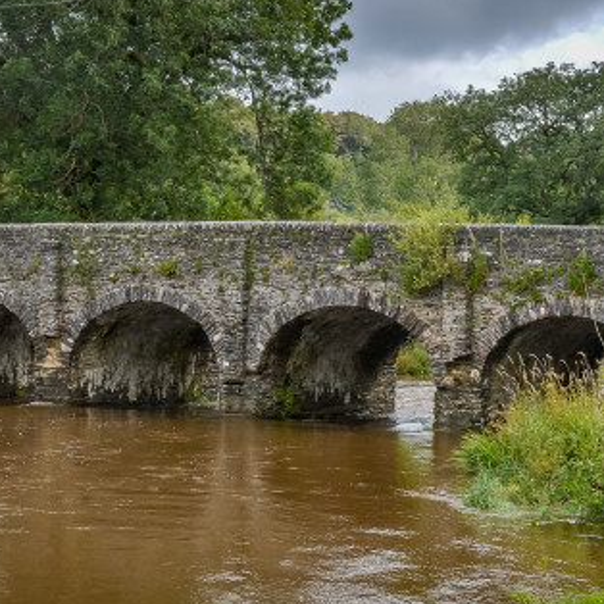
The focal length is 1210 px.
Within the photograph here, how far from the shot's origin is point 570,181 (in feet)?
114

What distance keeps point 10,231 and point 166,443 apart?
7.54m

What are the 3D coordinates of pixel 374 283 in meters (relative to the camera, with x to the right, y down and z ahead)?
(1.14, -0.29, 19.29)

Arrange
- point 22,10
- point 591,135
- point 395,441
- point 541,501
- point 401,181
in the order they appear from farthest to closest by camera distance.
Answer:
point 401,181
point 591,135
point 22,10
point 395,441
point 541,501

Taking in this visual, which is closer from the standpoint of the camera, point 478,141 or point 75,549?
point 75,549

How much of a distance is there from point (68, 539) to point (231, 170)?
22.2m

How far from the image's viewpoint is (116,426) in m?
19.2

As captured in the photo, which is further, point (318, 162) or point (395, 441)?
point (318, 162)

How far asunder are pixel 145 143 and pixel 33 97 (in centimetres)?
270

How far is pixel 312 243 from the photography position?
781 inches

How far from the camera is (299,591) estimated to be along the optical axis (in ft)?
26.8

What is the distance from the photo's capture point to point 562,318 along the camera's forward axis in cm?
1865

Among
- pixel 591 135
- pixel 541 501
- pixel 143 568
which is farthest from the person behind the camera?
pixel 591 135

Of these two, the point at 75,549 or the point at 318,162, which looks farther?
the point at 318,162

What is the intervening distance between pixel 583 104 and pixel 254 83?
39.3ft

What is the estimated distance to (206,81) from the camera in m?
28.0

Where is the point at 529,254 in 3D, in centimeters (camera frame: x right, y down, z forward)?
(335, -69, 1795)

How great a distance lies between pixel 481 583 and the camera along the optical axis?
328 inches

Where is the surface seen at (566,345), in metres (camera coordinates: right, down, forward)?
(4.40, 0.72, 20.33)

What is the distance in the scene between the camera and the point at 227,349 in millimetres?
20676

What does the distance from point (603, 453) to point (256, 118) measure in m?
20.6

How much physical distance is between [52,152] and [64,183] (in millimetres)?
1442

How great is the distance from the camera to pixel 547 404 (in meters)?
13.0
